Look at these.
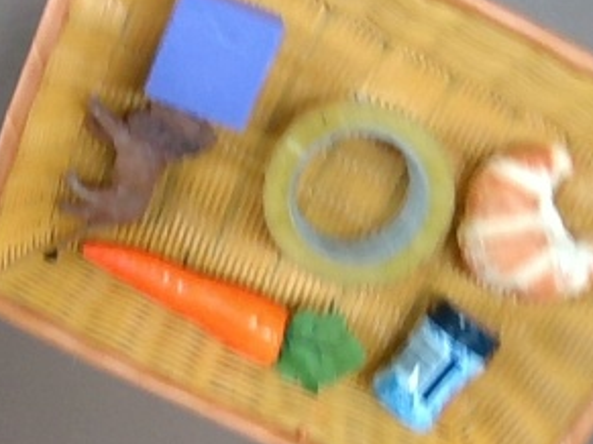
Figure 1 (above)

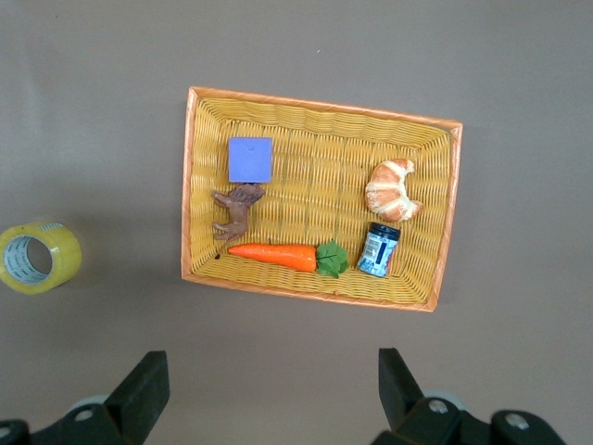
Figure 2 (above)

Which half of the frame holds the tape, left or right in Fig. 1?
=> right
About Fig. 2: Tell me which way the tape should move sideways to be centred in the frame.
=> right
